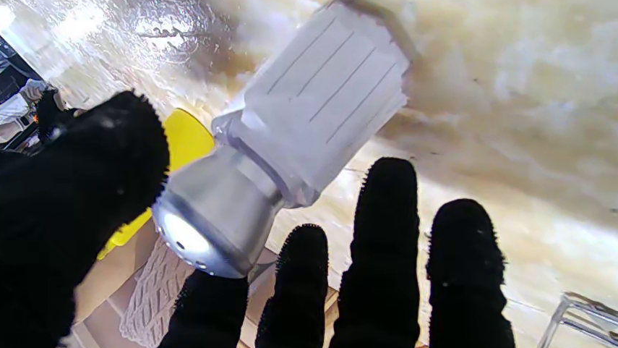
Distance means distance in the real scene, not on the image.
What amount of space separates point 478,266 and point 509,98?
4.9 centimetres

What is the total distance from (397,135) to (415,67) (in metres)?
0.036

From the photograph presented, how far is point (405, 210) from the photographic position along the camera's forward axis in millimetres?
125

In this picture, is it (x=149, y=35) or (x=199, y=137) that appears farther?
(x=199, y=137)

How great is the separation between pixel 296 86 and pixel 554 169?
84 mm

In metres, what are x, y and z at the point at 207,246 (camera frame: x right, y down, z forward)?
(-0.029, 0.020, 0.107)

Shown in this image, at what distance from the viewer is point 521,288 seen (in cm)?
19.7

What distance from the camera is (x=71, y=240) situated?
0.057 meters

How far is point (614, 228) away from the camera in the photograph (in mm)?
137

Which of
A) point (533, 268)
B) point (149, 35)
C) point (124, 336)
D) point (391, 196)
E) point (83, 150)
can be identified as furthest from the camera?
point (124, 336)

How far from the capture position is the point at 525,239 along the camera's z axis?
0.551 ft

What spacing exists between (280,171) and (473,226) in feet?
0.195

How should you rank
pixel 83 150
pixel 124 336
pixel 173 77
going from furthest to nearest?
pixel 124 336, pixel 173 77, pixel 83 150

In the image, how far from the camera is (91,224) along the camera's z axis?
0.200 ft

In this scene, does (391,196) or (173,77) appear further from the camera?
(173,77)

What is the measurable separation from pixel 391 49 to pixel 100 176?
98 millimetres

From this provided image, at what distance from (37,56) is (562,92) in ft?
2.125

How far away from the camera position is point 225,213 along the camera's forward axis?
10.8 centimetres

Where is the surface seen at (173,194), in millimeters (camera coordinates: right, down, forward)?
(-38, 6, 107)

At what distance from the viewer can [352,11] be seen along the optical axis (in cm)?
13.1

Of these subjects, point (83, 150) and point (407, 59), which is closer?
point (83, 150)

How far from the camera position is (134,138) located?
0.074m

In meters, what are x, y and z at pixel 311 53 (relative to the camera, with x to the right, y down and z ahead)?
(0.000, -0.036, 0.124)
